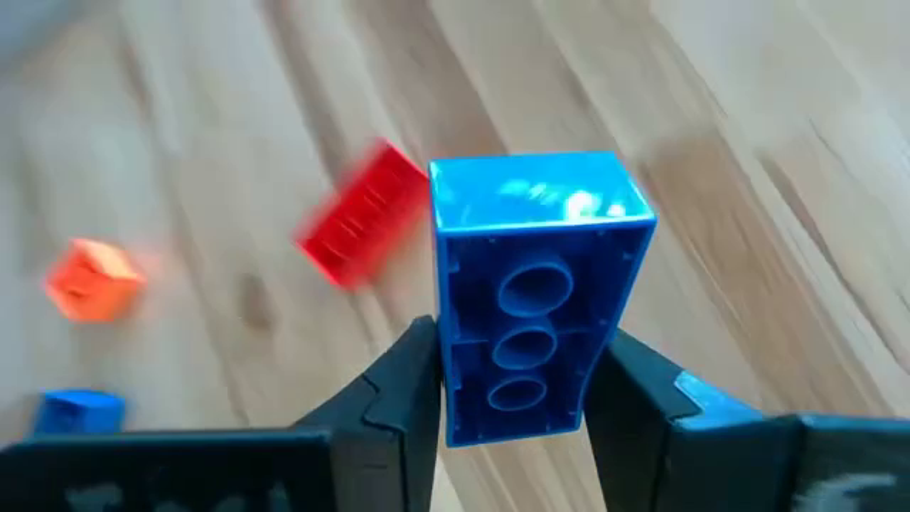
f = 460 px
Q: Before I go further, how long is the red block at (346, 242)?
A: About 63 mm
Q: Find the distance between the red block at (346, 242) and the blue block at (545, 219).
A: About 159 mm
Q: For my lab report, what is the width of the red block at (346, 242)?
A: About 34 mm
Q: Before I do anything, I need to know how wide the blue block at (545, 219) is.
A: About 30 mm
